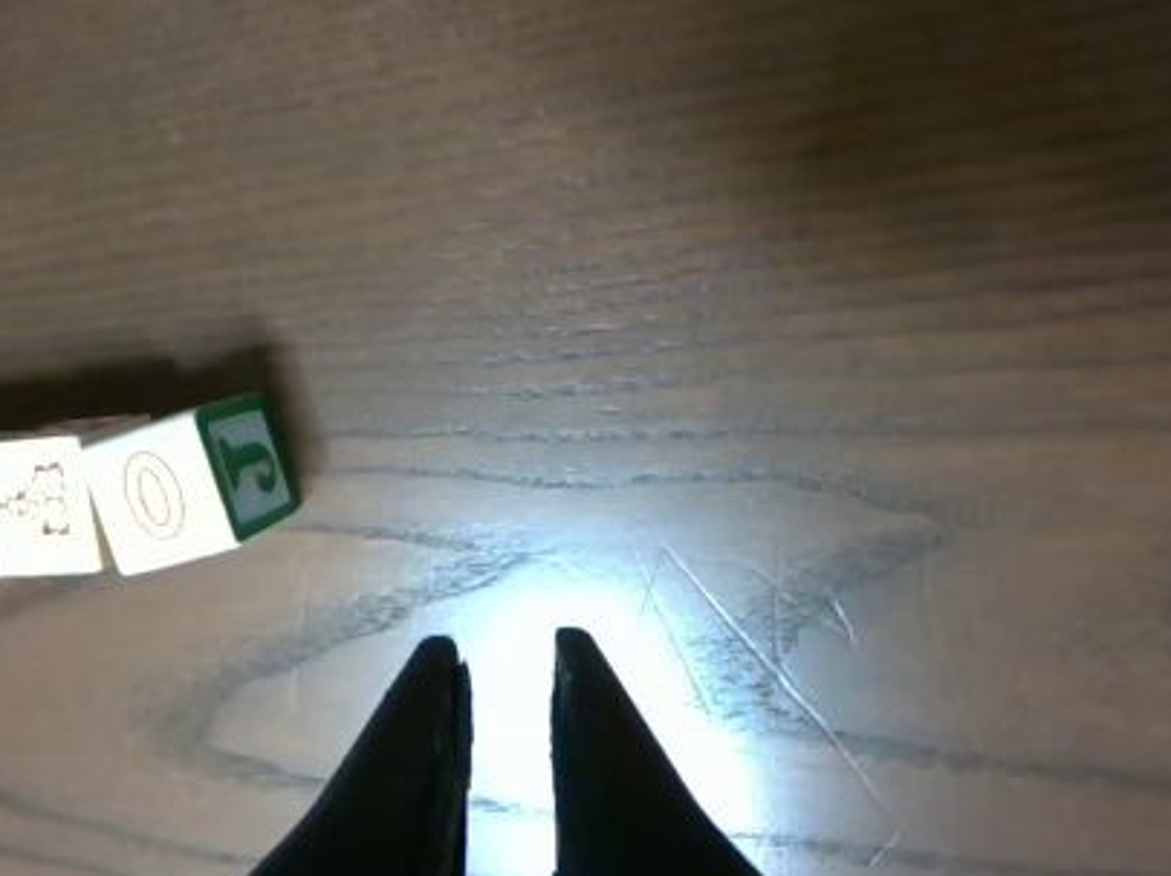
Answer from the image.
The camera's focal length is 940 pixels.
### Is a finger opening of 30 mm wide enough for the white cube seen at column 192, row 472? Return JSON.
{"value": false}

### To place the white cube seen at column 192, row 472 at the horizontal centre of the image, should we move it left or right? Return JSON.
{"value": "right"}

